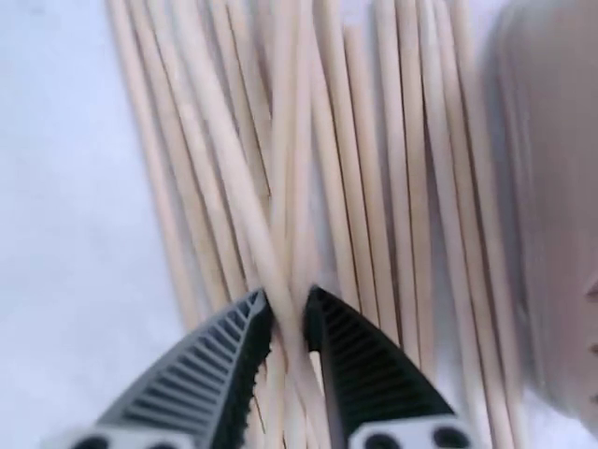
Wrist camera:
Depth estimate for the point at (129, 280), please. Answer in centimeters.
The depth is 15.7 centimeters.
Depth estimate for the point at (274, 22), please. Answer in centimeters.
The depth is 13.4 centimeters.
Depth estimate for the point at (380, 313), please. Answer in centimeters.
The depth is 14.9 centimeters.
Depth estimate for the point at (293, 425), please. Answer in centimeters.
The depth is 14.0 centimeters.
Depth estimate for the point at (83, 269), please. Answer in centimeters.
The depth is 15.8 centimeters.
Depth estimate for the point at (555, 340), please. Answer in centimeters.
The depth is 13.2 centimeters.
